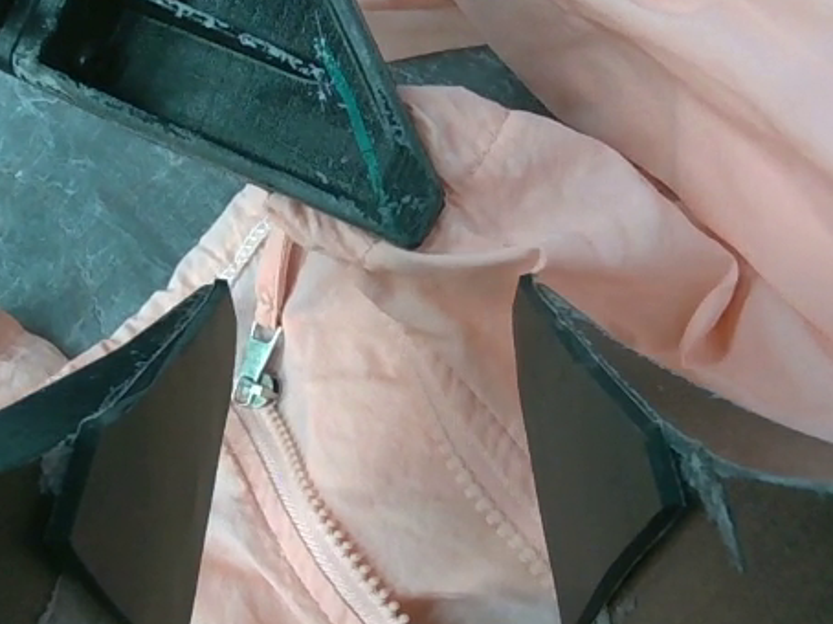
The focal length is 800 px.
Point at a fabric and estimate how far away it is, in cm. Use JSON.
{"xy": [830, 193], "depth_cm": 14.9}
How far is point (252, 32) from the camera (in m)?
0.15
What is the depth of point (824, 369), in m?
0.15
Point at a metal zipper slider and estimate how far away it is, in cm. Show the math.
Pixel: (252, 386)
Edges: (255, 408), (260, 326)
Size in pixels = √((260 − 255)² + (408 − 326)²) = 82 px
Physical size ≈ 2.4 cm
Depth = focal length × physical size ÷ size in pixels = 800 × 2.4 ÷ 82 = 23.4 cm
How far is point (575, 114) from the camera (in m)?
0.22
